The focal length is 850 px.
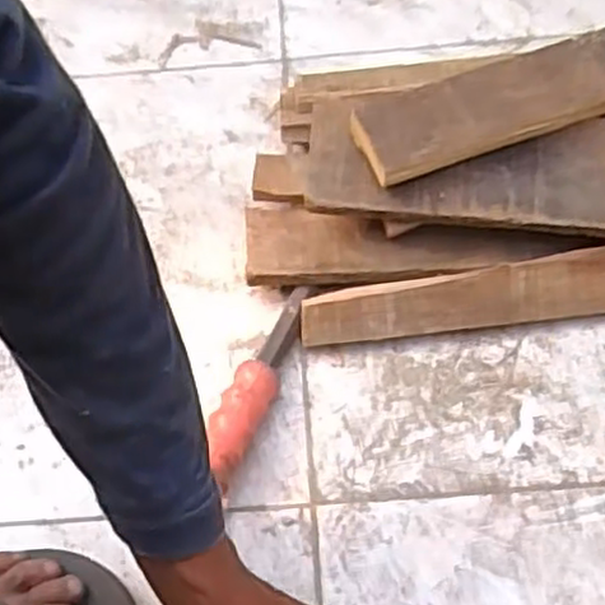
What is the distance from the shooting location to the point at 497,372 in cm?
59.2

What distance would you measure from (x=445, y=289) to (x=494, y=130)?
0.105m

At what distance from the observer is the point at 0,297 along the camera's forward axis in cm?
31.1

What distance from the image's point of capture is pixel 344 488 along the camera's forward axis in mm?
551

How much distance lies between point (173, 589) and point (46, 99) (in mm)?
204

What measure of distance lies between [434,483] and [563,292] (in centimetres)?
16.2

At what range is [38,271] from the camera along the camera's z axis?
30.4cm

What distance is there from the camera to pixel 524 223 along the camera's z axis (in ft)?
1.903

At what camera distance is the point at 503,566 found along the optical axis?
1.696 ft

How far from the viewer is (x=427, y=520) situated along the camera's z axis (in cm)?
53.6

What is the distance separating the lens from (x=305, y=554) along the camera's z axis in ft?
1.728

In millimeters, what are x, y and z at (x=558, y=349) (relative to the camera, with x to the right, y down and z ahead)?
(179, 36, 601)

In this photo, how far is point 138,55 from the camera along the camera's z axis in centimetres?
78.3

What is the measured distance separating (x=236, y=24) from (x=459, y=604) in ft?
1.769

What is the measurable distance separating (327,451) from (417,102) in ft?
0.766

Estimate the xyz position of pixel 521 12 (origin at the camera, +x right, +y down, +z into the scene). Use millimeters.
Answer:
(186, -240, 781)

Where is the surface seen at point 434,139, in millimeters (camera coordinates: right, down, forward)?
(84, -99, 569)

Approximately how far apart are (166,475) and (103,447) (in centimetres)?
2.7
